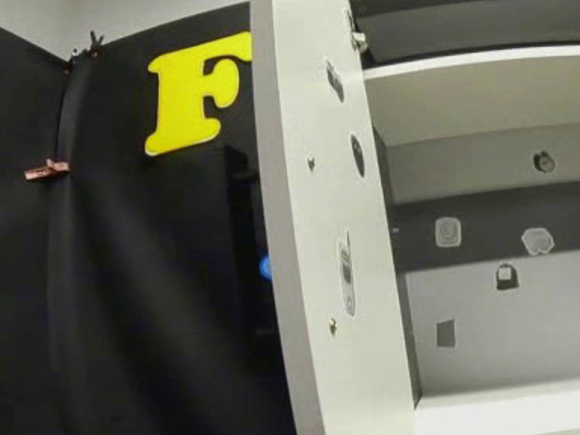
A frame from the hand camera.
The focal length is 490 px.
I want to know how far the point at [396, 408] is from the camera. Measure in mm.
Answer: 340 mm.
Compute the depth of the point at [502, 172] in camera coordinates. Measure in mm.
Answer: 698 mm.
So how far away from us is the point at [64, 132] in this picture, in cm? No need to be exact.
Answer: 116 cm.
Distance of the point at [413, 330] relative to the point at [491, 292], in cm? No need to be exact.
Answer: 14 cm.
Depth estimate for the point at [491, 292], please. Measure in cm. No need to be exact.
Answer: 67 cm.
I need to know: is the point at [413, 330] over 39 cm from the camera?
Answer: Yes.
